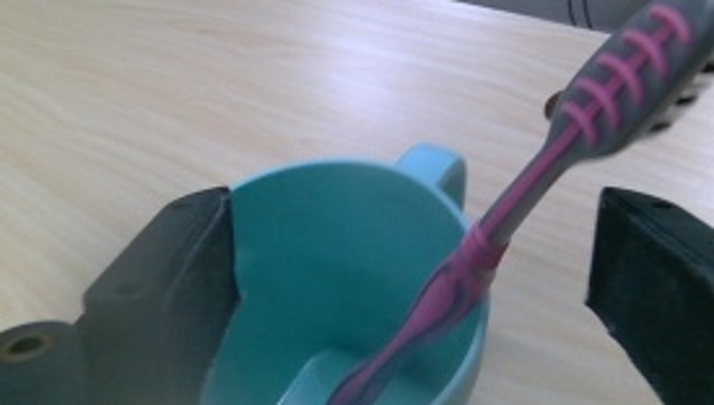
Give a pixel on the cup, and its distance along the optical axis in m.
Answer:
(333,268), 0.194 m

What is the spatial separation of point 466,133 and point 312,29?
0.163 metres

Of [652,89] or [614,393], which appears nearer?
[652,89]

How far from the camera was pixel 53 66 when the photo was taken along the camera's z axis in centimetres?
42.6

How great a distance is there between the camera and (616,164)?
0.288 m

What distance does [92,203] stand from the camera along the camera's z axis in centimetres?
31.6

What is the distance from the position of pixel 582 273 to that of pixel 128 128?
281 mm

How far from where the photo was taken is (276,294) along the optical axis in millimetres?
195

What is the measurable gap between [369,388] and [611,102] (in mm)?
112

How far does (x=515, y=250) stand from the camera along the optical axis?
10.20 inches

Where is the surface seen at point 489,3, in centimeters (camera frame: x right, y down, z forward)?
(38.5, -57.7, 161.9)

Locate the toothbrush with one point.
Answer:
[538, 183]

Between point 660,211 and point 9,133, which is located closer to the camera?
point 660,211

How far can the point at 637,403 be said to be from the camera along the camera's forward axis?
0.210 meters

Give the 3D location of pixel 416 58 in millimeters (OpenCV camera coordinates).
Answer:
(40, -96, 374)

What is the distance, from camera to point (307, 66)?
0.385 metres

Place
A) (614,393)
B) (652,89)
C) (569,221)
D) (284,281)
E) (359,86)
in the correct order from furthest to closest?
(359,86)
(569,221)
(614,393)
(284,281)
(652,89)

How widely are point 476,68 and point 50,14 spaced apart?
0.374 meters

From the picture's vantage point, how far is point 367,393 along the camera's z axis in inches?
7.03
